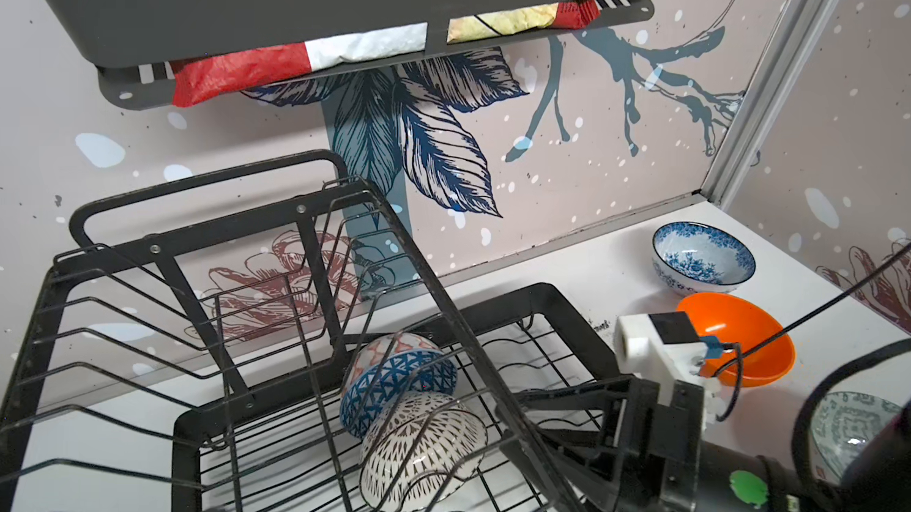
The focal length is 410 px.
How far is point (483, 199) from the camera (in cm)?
58.0
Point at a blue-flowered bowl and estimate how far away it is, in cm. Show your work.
Location: (367, 396)
Edge pixels: (340, 415), (451, 359)
Apparent size = √((451 − 340)² + (415 − 359)²) = 124 px
Physical size ≈ 10.9 cm
Distance = focal length × physical size / apparent size = 410 × 10.9 / 124 = 36.0 cm
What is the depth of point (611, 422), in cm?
22.5
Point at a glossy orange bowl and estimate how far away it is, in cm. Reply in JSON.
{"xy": [722, 314], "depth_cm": 47.7}
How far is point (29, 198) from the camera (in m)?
0.37
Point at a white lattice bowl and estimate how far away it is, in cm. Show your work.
Location: (457, 434)
Edge pixels: (375, 508), (458, 406)
Apparent size = √((458 − 375)² + (508 − 406)²) = 132 px
Physical size ≈ 10.2 cm
Distance = focal length × physical size / apparent size = 410 × 10.2 / 132 = 31.7 cm
